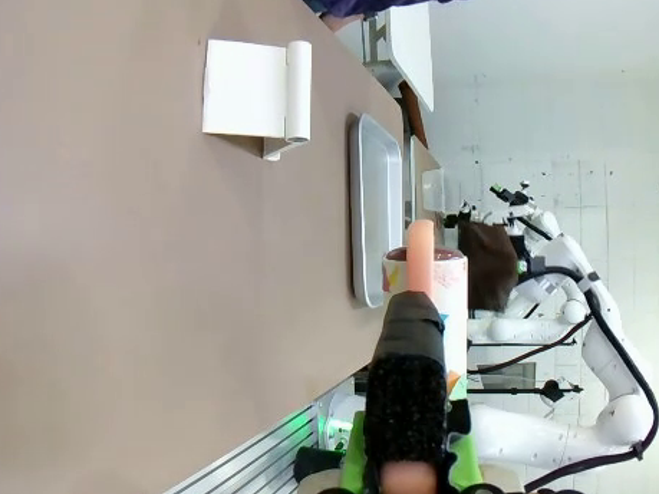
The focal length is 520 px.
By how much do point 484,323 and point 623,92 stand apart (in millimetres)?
2414

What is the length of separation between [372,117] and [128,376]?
81.2 cm

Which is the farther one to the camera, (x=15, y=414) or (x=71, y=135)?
(x=71, y=135)

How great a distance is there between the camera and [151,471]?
0.408 metres

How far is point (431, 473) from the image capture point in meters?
0.108

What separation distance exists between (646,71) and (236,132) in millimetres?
3684

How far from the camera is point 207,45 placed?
512mm

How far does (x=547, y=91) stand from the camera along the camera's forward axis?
3.639 meters

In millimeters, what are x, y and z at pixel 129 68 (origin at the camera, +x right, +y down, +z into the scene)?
(-171, -152, 406)

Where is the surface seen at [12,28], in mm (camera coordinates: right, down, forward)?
(-218, -150, 288)

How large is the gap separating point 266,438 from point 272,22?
686mm

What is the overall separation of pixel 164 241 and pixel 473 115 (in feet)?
12.576

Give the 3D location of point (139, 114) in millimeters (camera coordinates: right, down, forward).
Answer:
(-163, -114, 420)

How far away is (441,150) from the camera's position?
403.5cm

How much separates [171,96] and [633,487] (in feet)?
13.880

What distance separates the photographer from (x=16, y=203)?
30.2 centimetres

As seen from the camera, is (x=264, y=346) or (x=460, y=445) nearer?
(x=460, y=445)

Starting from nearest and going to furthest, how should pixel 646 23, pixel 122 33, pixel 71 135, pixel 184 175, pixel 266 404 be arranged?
pixel 71 135 < pixel 122 33 < pixel 184 175 < pixel 266 404 < pixel 646 23

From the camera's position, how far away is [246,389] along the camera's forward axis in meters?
0.571

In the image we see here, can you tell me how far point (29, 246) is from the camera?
312 mm

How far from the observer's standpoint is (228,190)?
1.820 feet

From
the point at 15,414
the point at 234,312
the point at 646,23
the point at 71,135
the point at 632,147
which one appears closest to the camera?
the point at 15,414

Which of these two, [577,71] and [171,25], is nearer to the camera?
[171,25]
